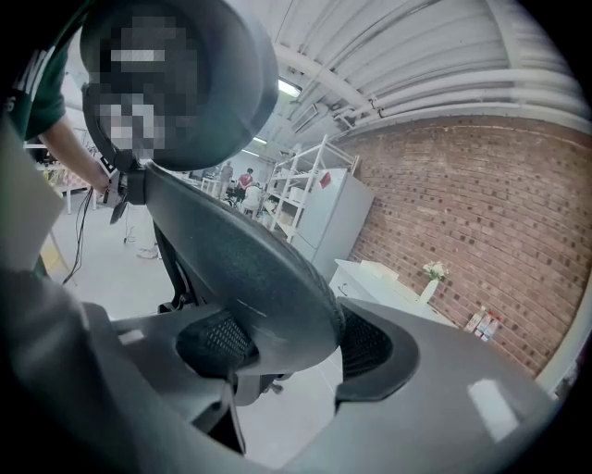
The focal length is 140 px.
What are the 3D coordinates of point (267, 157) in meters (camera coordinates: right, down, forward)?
(-0.953, -2.606, 4.669)

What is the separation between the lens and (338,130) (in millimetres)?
2288

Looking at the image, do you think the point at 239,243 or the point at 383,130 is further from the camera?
the point at 383,130

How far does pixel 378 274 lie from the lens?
3.308 feet

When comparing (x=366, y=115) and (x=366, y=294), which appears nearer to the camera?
(x=366, y=294)

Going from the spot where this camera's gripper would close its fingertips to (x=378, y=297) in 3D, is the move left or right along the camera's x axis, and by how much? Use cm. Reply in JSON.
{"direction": "right", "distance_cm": 52.0}

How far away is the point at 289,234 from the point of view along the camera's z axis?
194.1cm

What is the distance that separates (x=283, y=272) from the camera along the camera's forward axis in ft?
0.191

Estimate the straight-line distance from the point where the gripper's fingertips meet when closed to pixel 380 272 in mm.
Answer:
1178

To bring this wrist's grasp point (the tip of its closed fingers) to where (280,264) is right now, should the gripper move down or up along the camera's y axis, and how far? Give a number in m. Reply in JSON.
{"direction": "up", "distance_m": 0.039}

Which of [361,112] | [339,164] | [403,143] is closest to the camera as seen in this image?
[403,143]

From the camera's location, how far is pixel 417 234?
104.0 cm

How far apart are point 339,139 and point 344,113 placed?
80.6 cm

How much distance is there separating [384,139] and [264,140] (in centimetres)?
411.2

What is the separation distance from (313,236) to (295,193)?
95.0 centimetres

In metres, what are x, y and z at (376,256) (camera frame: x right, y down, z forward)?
(0.898, 0.293, 1.398)

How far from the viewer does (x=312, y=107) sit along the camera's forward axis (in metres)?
1.960

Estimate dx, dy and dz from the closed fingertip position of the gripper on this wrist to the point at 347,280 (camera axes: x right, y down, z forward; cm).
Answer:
(41.5, 33.0, 89.8)

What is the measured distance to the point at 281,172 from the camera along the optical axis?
331.2 cm

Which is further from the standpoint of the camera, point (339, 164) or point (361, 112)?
point (339, 164)

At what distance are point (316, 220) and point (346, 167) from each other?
1.215 metres

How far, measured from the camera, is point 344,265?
42.87 inches

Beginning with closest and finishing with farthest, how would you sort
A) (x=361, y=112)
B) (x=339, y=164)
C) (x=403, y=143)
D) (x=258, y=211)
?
1. (x=403, y=143)
2. (x=361, y=112)
3. (x=339, y=164)
4. (x=258, y=211)

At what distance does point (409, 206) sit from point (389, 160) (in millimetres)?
685

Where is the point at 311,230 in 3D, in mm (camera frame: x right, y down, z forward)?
(192, -3, 1576)

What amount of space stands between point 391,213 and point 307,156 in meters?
1.735

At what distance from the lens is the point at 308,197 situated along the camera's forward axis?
1760 millimetres
